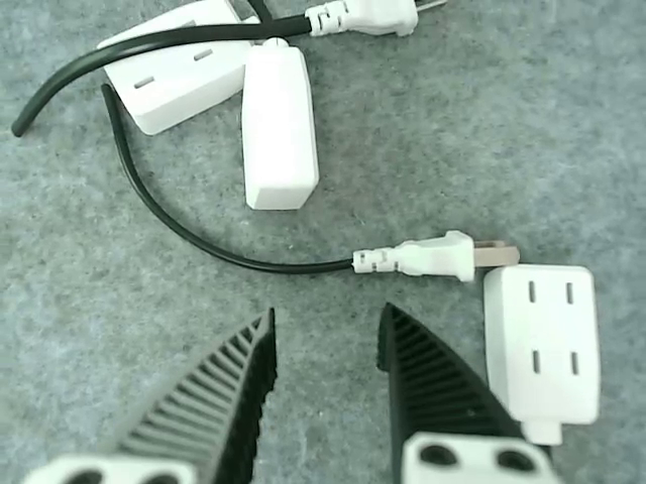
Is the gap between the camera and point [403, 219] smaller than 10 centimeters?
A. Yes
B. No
B. No

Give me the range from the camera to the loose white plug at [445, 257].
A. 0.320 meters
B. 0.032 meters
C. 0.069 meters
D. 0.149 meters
D. 0.149 meters

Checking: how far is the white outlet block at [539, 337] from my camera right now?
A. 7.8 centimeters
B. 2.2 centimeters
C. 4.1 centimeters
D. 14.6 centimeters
D. 14.6 centimeters

